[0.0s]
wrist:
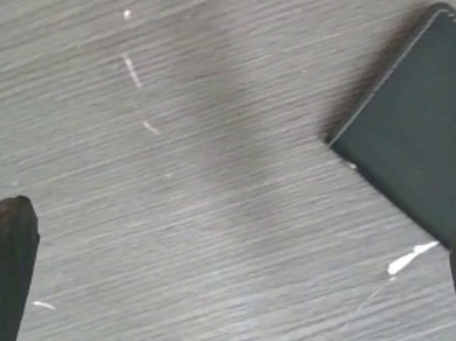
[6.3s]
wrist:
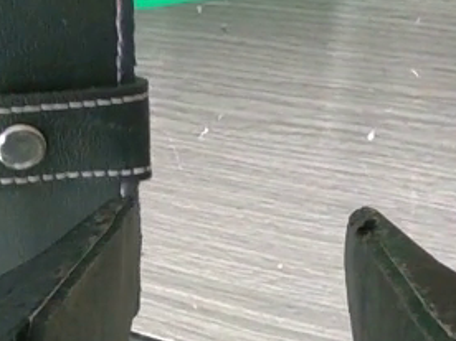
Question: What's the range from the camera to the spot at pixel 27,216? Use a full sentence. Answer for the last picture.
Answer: The distance between the camera and the spot at pixel 27,216 comes out to 15.6 cm.

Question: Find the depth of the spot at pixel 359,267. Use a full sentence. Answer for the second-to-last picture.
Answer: The z-distance from the camera to the spot at pixel 359,267 is 31.8 cm.

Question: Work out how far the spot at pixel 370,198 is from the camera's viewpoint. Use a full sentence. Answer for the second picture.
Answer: Looking through the camera, the spot at pixel 370,198 is about 31.3 cm away.

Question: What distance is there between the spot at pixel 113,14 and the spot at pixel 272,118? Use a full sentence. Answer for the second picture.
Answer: The Euclidean distance from the spot at pixel 113,14 to the spot at pixel 272,118 measures 18.2 cm.

